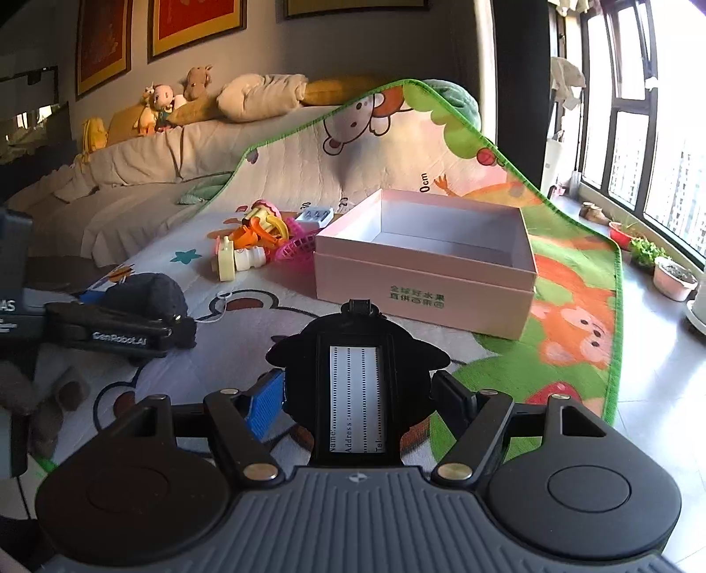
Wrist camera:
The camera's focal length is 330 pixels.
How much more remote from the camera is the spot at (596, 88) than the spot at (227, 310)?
Relative to the camera, the spot at (596, 88) is deeper than the spot at (227, 310) by 187.7 cm.
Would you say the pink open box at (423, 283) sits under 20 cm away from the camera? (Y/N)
N
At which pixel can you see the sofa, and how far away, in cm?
(146, 158), 141.5 cm
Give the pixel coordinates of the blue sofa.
The camera can't see the blue sofa from here.
